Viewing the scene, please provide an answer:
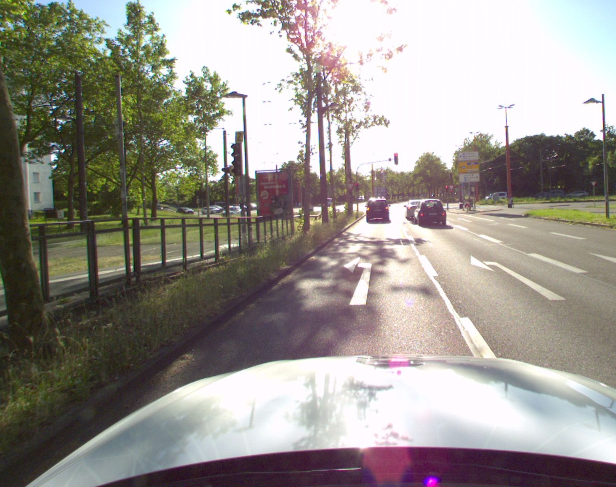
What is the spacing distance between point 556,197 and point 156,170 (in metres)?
57.8

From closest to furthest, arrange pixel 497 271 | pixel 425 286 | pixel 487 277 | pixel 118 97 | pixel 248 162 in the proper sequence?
1. pixel 118 97
2. pixel 425 286
3. pixel 487 277
4. pixel 497 271
5. pixel 248 162

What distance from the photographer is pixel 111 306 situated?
19.1ft

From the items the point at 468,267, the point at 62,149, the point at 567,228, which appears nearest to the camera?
the point at 468,267

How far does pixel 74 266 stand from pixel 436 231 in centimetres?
1349

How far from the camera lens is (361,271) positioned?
29.0 ft

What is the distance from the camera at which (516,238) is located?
14159 mm

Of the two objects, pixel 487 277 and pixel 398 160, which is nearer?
pixel 487 277

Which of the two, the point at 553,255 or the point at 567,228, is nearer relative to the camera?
the point at 553,255

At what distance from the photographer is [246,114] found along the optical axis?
11918 millimetres

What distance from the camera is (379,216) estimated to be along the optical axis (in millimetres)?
28991

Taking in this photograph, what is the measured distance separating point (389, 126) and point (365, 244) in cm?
2016

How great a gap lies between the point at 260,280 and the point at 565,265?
656 centimetres

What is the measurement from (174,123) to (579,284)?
128 feet

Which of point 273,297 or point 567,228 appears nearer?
point 273,297

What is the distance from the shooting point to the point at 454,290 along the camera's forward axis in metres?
6.66

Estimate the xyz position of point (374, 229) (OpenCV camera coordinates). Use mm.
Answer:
(3549, -685, 20990)

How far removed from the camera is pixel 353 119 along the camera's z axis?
1279 inches

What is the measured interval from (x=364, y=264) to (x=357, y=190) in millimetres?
29767

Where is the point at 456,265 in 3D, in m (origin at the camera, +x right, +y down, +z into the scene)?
(3.48, 0.53, 9.15)

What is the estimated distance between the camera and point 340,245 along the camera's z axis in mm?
14114

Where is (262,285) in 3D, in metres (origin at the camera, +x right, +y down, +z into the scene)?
(-0.70, 0.68, 7.30)

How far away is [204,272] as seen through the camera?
773 cm
